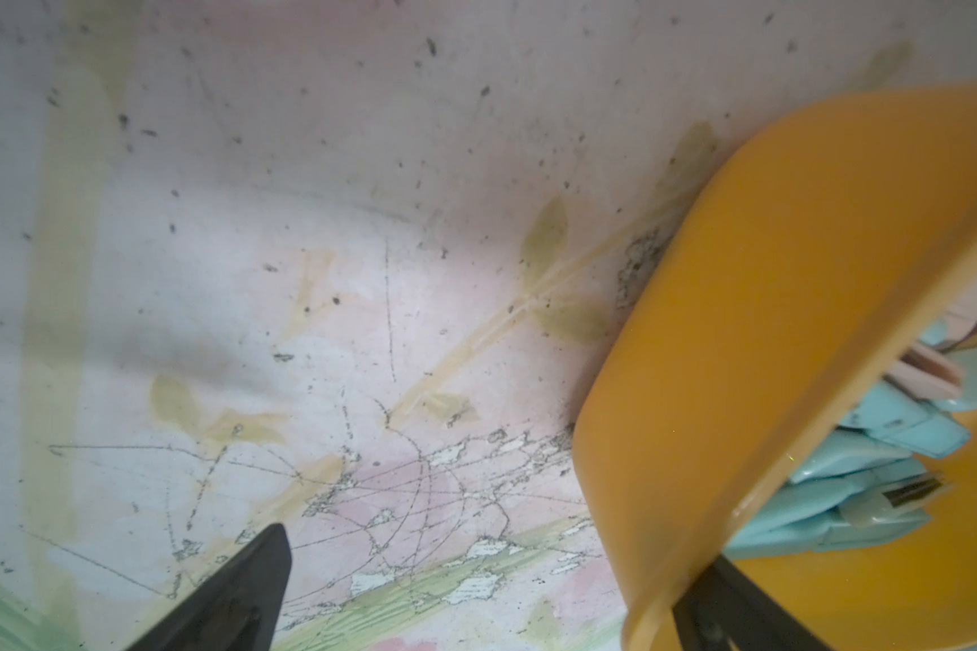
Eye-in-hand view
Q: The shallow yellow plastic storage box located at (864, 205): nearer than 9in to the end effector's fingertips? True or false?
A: True.
